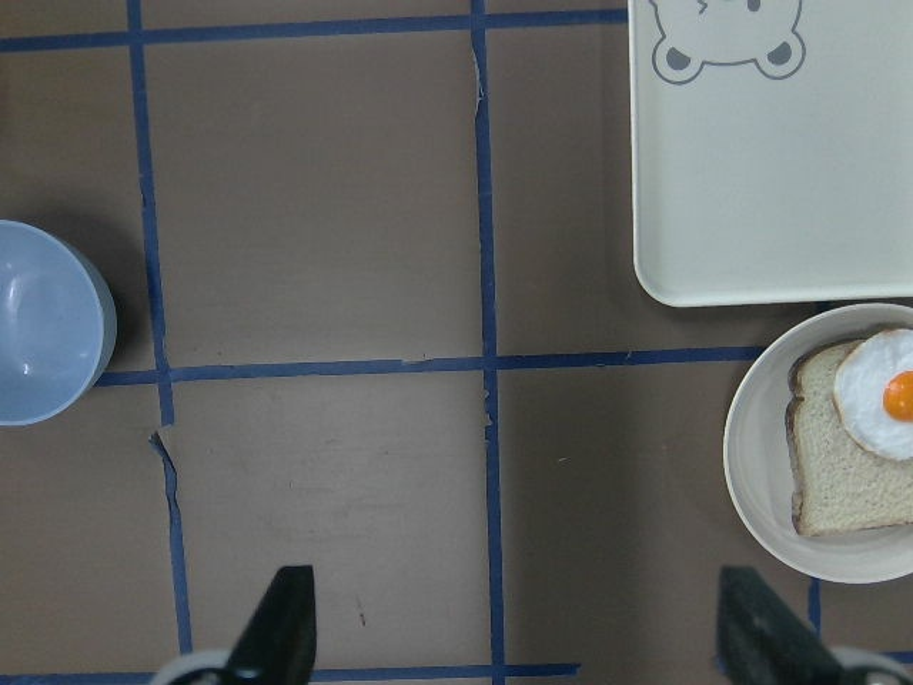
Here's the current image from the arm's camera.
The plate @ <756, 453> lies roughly 38.0 centimetres from the fingertips.
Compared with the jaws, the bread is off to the right.
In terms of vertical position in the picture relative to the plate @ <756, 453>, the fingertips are further down.
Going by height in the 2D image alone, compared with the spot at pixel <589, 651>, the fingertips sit higher.
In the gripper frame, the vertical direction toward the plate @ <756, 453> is down.
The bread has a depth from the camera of 46.9 centimetres.
